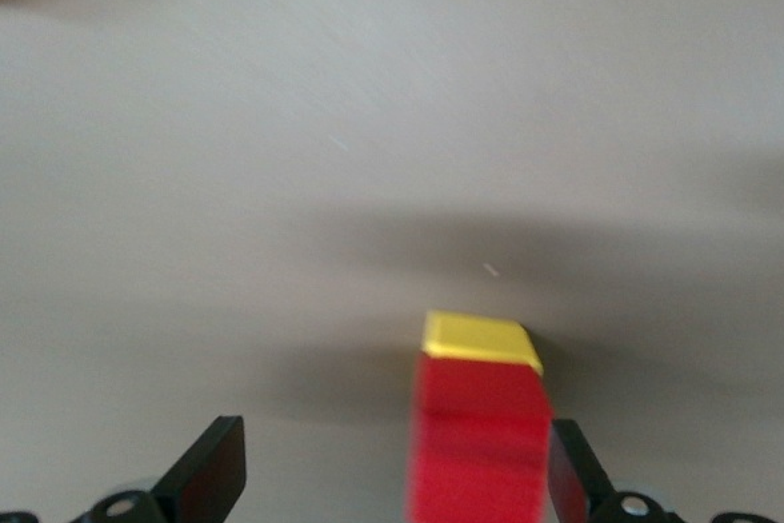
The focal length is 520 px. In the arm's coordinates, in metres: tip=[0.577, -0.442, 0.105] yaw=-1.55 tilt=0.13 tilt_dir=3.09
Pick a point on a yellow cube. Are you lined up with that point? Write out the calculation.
Yellow cube: at (458, 335)
Where the gripper would land: (413, 305)
Error right in the picture ≈ 0.023 m
Error up in the picture ≈ -0.004 m
Picture right, in the arm's axes = (cos(yaw), sin(yaw)) = (cos(-1.55), sin(-1.55)) = (0.021, -1.000)
Picture up, in the arm's axes = (-sin(yaw), cos(yaw)) = (1.000, 0.021)
Move = error right · picture right + error up · picture up = 0.023 · (0.021, -1.000) + (-0.004) · (1.000, 0.021) = (-0.004, -0.023) m
Goal = tip + move = (0.577, -0.442) + (-0.004, -0.023) = (0.573, -0.465) m
Length of the move = √((-0.004)² + (-0.023)²) = 0.023 m
Lined up (within 0.02 m)? 0.023 ≥ 0.02, so no
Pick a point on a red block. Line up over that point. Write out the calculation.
Red block: at (482, 422)
Where the gripper would land: (413, 305)
Error right in the picture ≈ 0.028 m
Error up in the picture ≈ -0.009 m
Picture right, in the arm's axes = (cos(yaw), sin(yaw)) = (cos(-1.55), sin(-1.55)) = (0.021, -1.000)
Picture up, in the arm's axes = (-sin(yaw), cos(yaw)) = (1.000, 0.021)
Move = error right · picture right + error up · picture up = 0.028 · (0.021, -1.000) + (-0.009) · (1.000, 0.021) = (-0.008, -0.028) m
Goal = tip + move = (0.577, -0.442) + (-0.008, -0.028) = (0.569, -0.470) m
Length of the move = √((-0.008)² + (-0.028)²) = 0.029 m
Lined up already (within 0.02 m)? 0.029 ≥ 0.02, so no
